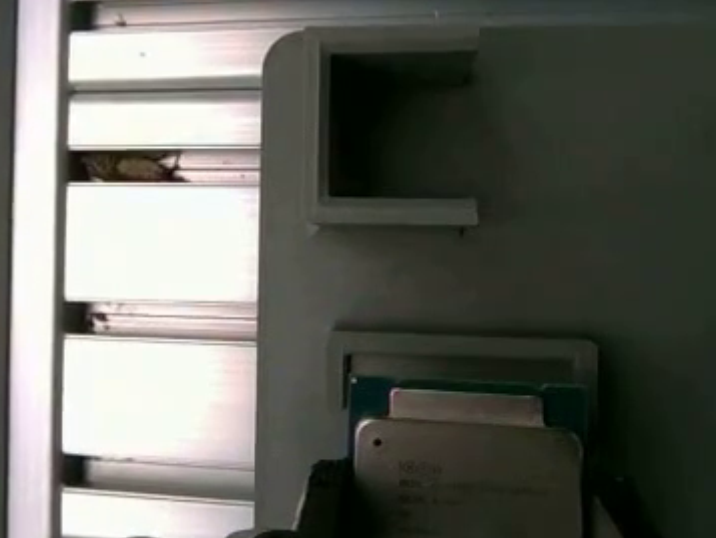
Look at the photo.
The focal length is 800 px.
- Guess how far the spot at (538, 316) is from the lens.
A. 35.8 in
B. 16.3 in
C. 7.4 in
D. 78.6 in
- C
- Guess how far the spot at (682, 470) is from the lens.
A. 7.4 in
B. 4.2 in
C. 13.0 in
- A
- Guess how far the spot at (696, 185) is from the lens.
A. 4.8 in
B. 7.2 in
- B
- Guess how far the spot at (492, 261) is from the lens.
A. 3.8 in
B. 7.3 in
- B
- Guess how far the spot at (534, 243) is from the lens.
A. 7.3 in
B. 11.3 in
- A
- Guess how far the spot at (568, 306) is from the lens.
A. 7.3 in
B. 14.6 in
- A
